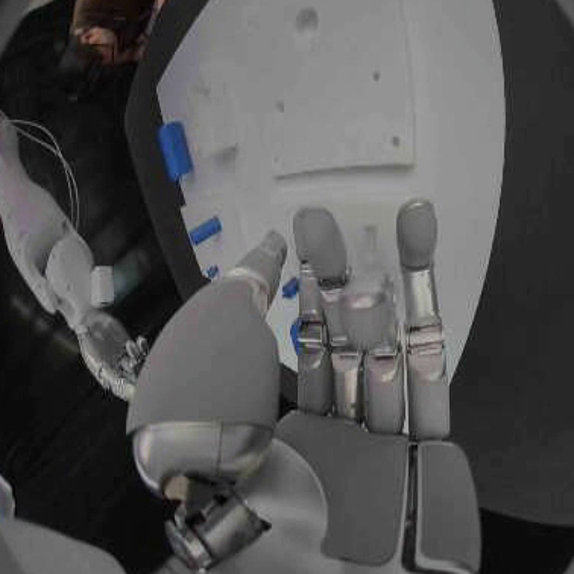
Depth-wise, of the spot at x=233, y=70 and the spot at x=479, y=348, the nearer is the spot at x=479, y=348.
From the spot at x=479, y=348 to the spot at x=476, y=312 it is 2.7 centimetres.
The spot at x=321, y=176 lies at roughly 14.2 centimetres from the camera.
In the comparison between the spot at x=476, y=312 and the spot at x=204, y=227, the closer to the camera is the spot at x=476, y=312.
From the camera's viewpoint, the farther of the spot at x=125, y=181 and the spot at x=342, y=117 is the spot at x=125, y=181.
